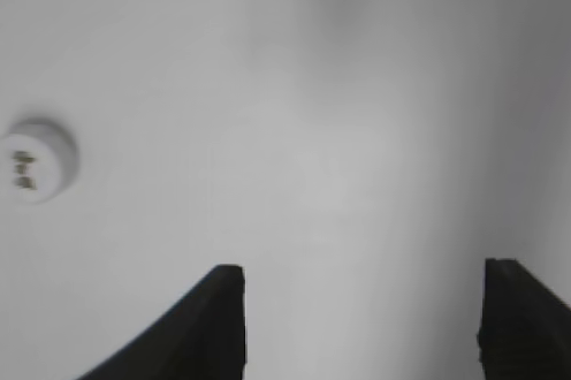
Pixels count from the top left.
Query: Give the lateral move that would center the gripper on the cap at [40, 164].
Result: 0.124 m to the left, roughly.
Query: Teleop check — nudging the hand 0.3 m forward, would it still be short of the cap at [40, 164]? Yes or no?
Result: No.
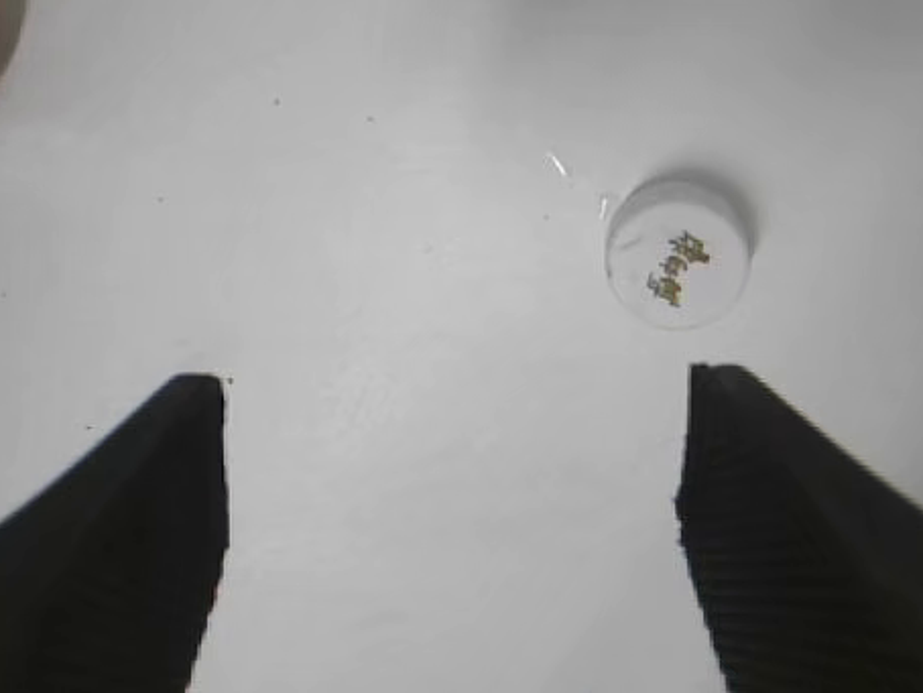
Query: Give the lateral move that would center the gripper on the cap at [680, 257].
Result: 0.047 m to the right, roughly.
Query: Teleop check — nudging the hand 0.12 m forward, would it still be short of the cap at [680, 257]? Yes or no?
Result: No.
